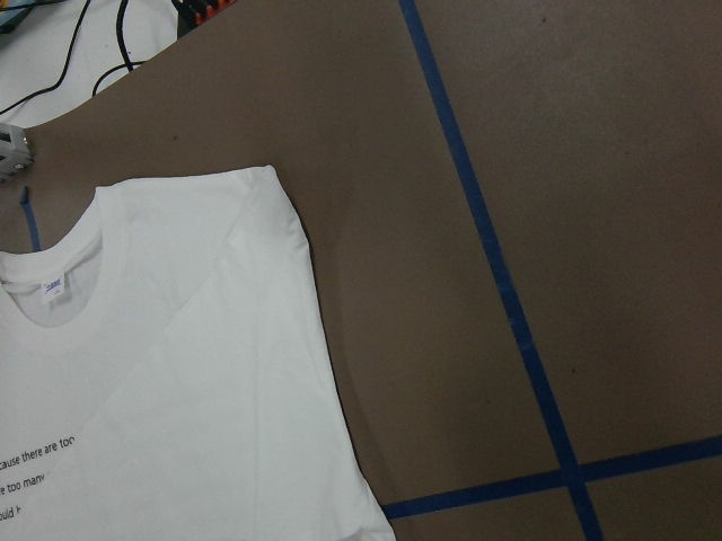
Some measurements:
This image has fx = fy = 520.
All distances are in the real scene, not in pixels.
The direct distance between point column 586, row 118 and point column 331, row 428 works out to 25.7 cm.
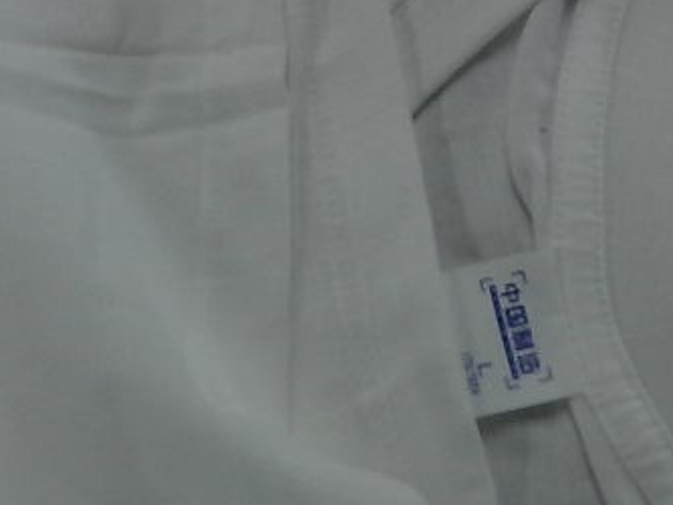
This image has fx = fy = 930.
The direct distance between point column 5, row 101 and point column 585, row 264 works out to 14.4 cm.
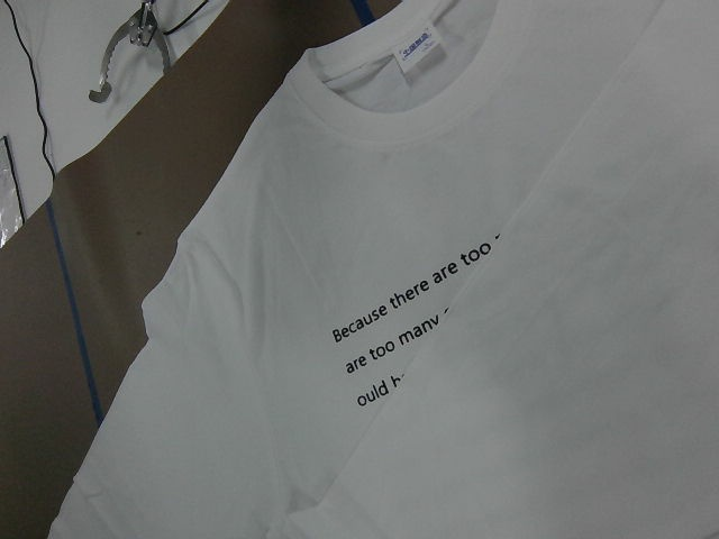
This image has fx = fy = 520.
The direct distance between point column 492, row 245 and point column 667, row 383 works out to 11.3 cm.
